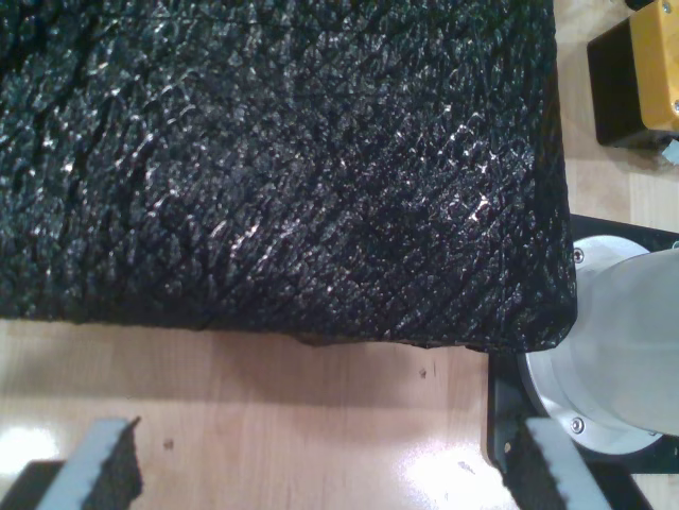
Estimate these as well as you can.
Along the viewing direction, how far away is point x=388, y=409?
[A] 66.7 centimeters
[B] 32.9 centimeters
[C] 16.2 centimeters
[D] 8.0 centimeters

[B] 32.9 centimeters

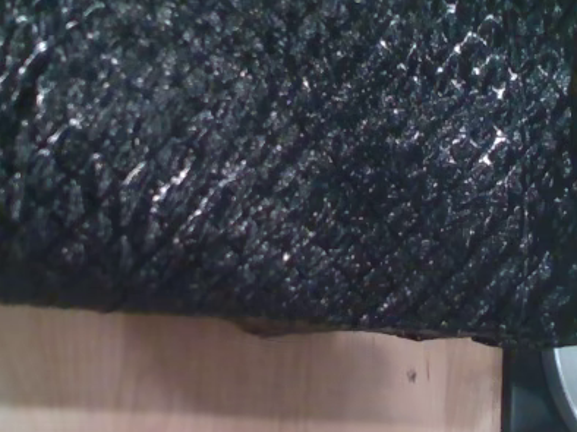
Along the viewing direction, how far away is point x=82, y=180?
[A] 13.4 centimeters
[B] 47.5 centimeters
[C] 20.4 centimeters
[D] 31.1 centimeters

[C] 20.4 centimeters

